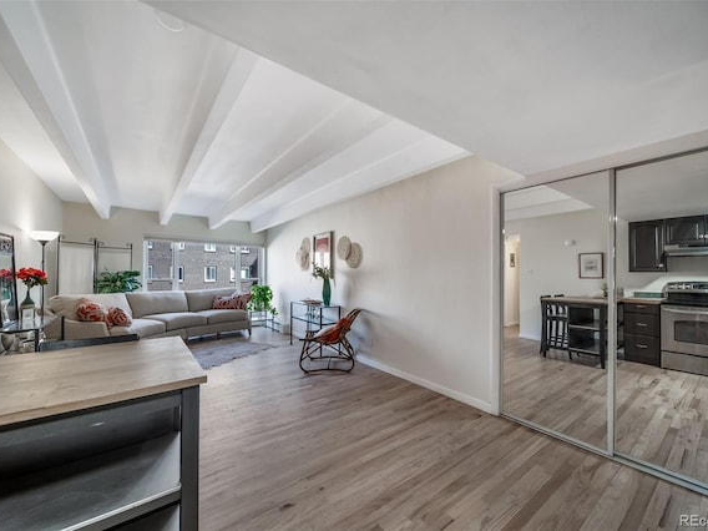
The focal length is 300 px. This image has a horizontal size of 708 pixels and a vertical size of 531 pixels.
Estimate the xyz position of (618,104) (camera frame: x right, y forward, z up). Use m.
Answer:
(1.33, 1.47, 0.81)

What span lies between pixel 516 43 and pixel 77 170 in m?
4.09

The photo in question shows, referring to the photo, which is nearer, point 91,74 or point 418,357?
point 91,74

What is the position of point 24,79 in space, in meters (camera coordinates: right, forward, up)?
(-1.91, 1.79, 1.08)

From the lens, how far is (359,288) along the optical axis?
15.0ft

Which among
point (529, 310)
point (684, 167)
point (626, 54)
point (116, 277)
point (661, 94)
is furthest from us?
point (116, 277)

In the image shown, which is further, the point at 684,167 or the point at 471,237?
the point at 471,237

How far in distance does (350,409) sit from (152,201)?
5.41 meters

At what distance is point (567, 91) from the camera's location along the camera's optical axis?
138 cm

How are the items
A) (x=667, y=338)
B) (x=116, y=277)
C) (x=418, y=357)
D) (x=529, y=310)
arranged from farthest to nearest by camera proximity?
(x=116, y=277) > (x=418, y=357) > (x=529, y=310) > (x=667, y=338)

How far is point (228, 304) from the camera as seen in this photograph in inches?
251

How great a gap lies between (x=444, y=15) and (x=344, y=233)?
392 centimetres

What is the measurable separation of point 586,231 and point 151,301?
6738 mm

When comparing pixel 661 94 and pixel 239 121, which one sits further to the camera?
pixel 239 121

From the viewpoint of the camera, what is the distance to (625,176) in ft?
7.14

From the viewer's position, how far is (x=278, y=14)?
100cm

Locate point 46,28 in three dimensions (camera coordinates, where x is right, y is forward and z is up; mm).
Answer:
(-1661, 1664, 1284)

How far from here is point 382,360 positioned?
4080 millimetres

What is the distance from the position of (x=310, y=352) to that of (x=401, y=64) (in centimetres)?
440

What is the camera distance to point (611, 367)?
85.3 inches

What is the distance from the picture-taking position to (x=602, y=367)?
241 centimetres

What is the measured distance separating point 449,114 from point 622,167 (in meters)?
1.56

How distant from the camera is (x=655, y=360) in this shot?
2390 millimetres
